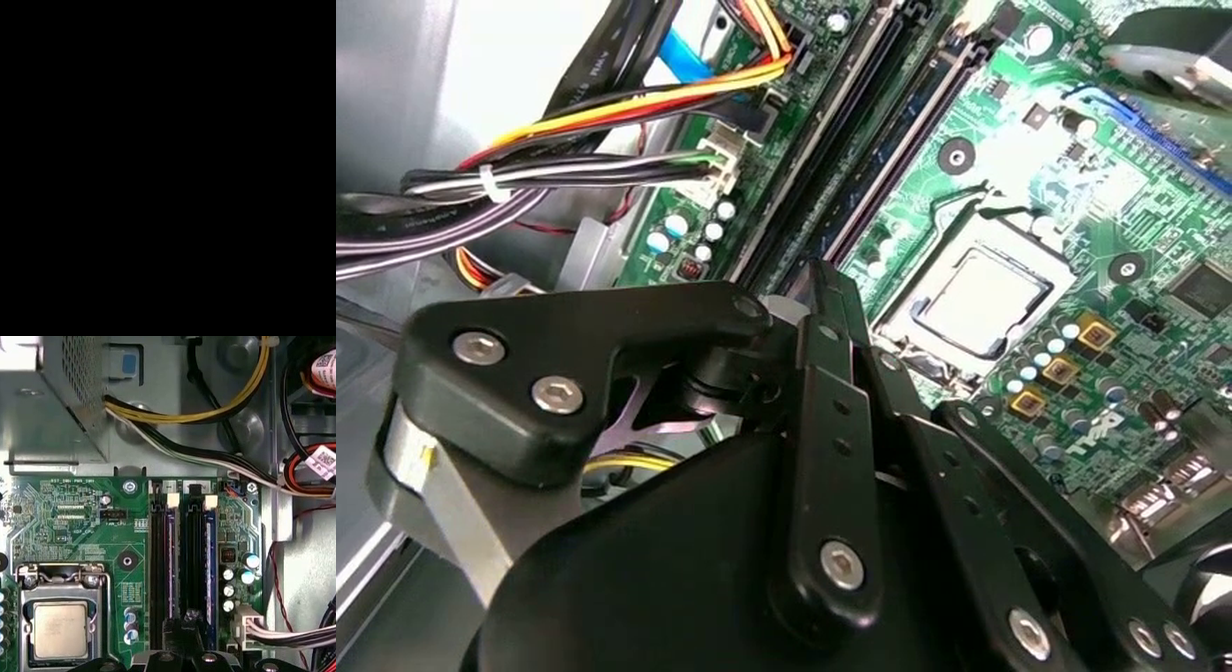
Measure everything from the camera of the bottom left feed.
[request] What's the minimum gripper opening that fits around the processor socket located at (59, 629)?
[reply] 3.0 centimetres
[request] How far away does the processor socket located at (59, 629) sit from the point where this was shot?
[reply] 19.8 centimetres
